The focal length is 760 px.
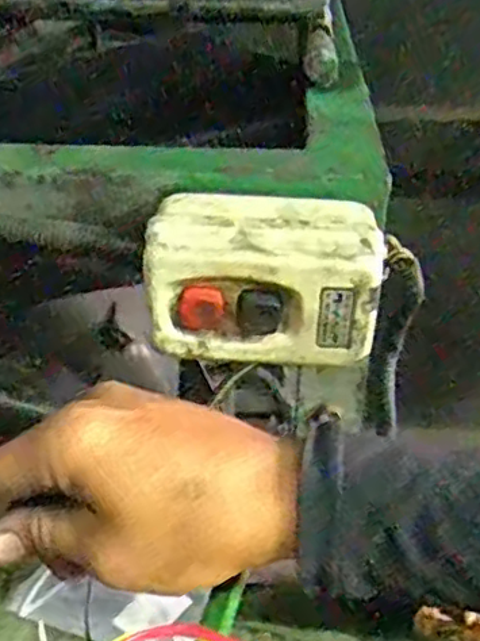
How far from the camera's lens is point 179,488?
0.264m

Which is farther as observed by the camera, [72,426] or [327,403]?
[327,403]

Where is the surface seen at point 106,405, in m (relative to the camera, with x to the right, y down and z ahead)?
(-0.050, 0.032, 0.284)

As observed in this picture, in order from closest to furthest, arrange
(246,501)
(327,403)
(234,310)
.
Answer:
(246,501) → (234,310) → (327,403)

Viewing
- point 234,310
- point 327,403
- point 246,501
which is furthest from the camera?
point 327,403

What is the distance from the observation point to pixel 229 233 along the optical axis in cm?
32.6

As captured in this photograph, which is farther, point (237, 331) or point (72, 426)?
point (237, 331)

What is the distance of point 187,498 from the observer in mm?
263

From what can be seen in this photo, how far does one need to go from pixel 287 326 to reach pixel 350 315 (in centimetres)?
2.8

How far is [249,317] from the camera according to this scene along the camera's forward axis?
13.05 inches

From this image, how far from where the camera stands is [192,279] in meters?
0.318

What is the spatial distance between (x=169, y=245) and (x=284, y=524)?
0.123 m

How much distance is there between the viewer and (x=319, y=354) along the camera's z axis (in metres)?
0.339

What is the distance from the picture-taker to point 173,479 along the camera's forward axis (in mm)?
265

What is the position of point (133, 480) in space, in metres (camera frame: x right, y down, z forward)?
(-0.037, 0.056, 0.264)

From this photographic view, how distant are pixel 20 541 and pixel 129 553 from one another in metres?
0.056

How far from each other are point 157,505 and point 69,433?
41 mm

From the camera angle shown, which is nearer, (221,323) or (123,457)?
(123,457)

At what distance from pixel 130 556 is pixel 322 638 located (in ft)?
0.388

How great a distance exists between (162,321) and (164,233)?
38 millimetres

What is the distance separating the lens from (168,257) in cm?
31.5

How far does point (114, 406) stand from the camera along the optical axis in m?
0.284

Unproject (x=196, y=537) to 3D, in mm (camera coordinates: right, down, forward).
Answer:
(-15, 76, 264)
